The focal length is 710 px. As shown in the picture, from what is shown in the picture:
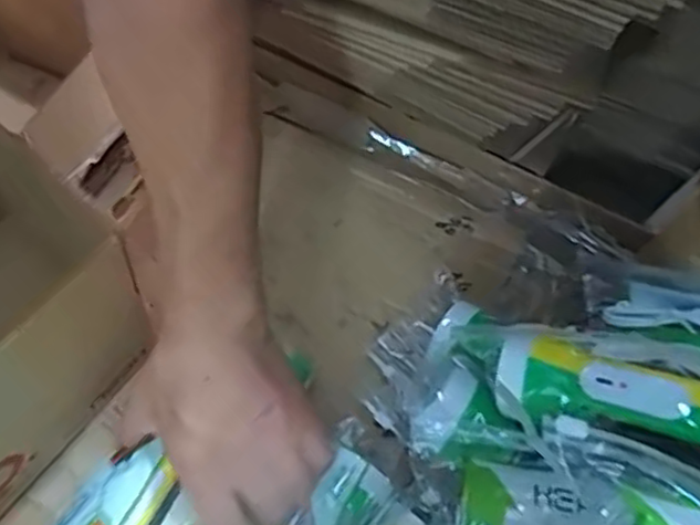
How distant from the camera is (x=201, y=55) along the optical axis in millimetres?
318

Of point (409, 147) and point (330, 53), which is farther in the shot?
point (409, 147)

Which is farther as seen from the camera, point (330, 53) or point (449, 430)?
point (330, 53)

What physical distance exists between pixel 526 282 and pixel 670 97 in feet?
0.571

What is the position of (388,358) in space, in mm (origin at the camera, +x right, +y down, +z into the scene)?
(24, 65, 530)

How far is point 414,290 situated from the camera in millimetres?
569

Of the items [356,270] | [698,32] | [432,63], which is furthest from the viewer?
[356,270]

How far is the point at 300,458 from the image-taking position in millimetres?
445

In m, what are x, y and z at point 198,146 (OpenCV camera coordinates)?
(-0.076, -0.058, 0.341)

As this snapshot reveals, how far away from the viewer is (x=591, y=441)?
0.327m

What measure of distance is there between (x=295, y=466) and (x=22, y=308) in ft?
0.763

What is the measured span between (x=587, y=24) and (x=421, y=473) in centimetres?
27.1

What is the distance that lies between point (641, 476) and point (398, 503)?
192 millimetres

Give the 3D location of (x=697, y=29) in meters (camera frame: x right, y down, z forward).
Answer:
(0.200, -0.139, 0.436)

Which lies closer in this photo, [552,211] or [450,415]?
[450,415]

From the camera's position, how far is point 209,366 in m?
0.415

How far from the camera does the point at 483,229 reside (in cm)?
59.7

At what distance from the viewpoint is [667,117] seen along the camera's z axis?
513 mm

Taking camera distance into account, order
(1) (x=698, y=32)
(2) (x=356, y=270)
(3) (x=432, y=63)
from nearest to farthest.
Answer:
1. (1) (x=698, y=32)
2. (3) (x=432, y=63)
3. (2) (x=356, y=270)

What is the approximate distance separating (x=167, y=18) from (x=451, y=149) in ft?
1.111

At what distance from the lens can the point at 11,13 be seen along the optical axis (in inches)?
43.44

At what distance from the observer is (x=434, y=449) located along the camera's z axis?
43.8 centimetres

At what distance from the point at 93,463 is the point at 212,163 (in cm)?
25.7
